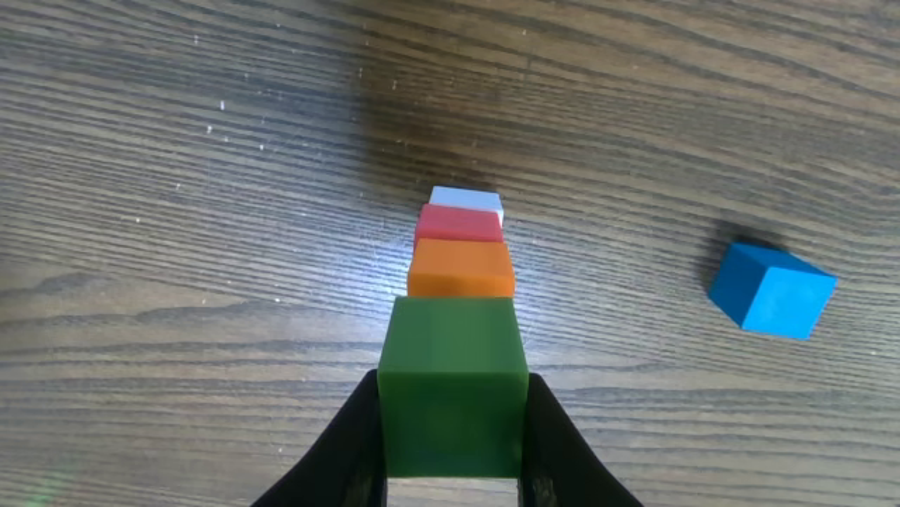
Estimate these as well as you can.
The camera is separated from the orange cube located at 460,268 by 11.8 centimetres.
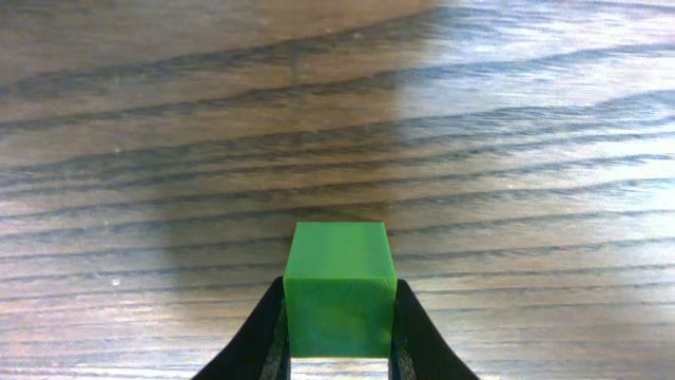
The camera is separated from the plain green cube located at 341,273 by 8.3 centimetres.
